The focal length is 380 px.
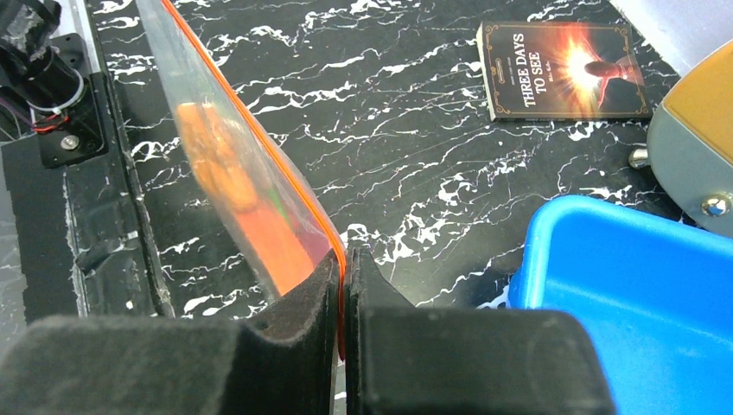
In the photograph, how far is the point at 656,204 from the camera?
17.06 inches

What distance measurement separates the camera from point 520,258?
40.6 cm

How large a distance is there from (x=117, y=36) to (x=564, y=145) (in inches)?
23.89

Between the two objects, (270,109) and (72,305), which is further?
(270,109)

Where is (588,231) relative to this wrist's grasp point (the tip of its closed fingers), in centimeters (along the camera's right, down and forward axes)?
(19.2, -0.1, 16.0)

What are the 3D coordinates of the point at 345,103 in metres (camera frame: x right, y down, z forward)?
(-0.027, -0.136, 0.473)

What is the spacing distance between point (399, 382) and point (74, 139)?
1.780 feet

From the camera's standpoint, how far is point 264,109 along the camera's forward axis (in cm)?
46.7

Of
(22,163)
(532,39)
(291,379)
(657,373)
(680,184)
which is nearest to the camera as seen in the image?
(291,379)

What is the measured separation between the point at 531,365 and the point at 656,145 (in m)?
0.474

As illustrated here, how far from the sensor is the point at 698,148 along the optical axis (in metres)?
0.360

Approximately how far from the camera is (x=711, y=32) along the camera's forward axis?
1.566 feet

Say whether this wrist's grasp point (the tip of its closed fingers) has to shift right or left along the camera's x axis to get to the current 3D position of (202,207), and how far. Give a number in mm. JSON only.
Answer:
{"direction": "left", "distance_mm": 175}

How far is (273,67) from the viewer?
49.1 centimetres

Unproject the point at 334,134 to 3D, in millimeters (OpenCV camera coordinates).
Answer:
(-39, -94, 456)

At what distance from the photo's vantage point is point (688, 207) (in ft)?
1.318

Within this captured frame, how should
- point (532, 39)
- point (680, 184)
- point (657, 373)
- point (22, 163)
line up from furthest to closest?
point (532, 39)
point (22, 163)
point (680, 184)
point (657, 373)

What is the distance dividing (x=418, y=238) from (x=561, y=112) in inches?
9.79

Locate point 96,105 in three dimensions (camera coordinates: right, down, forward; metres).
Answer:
(-0.335, -0.132, 0.459)

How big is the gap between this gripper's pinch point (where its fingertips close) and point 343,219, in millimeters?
268

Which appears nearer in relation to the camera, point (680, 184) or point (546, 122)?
point (680, 184)

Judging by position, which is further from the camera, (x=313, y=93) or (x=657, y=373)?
(x=313, y=93)

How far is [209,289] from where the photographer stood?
15.11 inches

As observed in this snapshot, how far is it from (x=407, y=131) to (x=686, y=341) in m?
0.366

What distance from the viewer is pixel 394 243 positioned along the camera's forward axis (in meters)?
0.407

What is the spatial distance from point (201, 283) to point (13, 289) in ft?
0.621

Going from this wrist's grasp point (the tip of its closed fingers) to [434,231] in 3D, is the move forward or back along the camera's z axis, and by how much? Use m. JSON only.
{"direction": "forward", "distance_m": 0.264}
